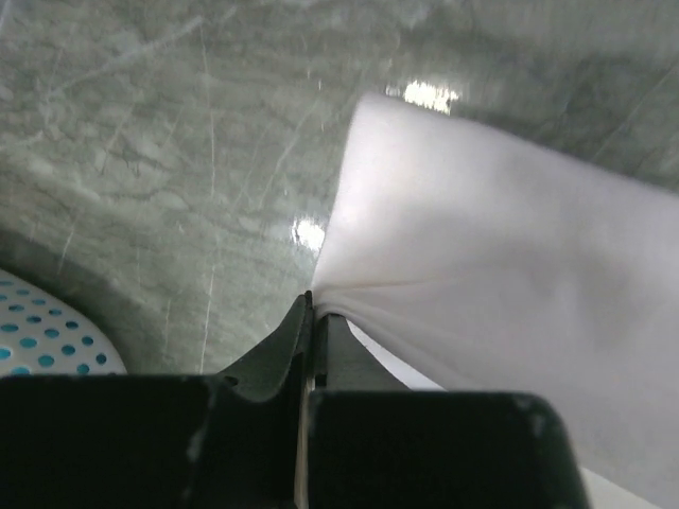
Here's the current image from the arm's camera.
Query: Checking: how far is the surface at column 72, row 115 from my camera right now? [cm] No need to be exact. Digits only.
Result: 19
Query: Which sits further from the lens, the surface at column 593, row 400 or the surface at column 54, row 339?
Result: surface at column 54, row 339
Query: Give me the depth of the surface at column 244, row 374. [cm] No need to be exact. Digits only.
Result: 8
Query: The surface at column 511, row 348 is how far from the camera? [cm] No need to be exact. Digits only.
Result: 15
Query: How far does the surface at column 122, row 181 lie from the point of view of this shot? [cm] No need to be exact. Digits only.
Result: 19
